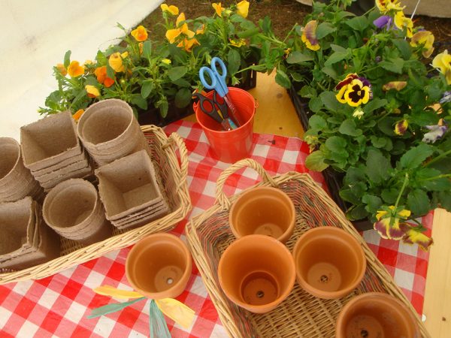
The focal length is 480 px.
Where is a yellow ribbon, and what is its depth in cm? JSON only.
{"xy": [161, 303], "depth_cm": 73.2}
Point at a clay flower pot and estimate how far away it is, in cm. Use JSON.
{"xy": [256, 273], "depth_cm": 74.5}
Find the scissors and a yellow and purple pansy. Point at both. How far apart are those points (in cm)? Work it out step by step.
Scissors: pixel (219, 83), depth ≈ 82.0 cm
Yellow and purple pansy: pixel (391, 222), depth ≈ 63.0 cm
Difference in the image plane ≈ 31.6 cm
Depth difference = 82.0 - 63.0 = 19.0 cm
Distance = sqrt(difference in the image plane^2 + depth difference^2) = sqrt(31.6^2 + 19.0^2) = 36.9 cm
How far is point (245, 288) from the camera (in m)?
0.747
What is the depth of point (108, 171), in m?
0.785
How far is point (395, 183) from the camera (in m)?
0.684
